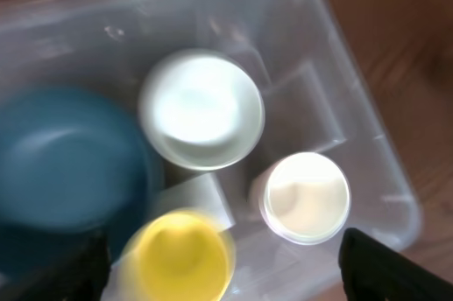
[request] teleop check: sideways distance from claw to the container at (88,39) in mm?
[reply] Best guess: 118mm left.
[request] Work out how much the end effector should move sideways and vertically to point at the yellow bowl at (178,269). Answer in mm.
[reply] Approximately 30mm left and 112mm down.
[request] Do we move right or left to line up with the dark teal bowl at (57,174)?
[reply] Hmm, left.
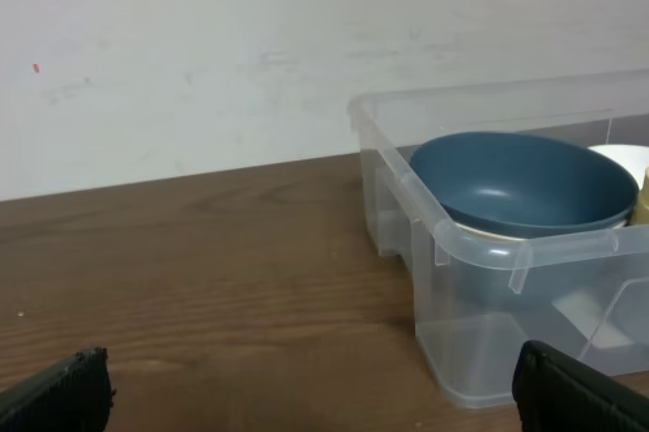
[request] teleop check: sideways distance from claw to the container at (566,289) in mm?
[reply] Best guess: 131mm right.
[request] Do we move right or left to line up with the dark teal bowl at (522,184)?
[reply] Hmm, right.
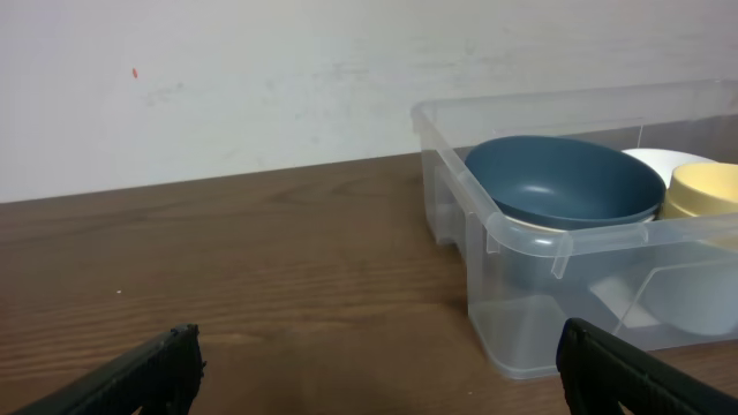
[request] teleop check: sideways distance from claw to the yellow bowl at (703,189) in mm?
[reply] Best guess: 219mm right.
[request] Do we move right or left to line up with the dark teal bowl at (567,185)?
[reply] Hmm, right.
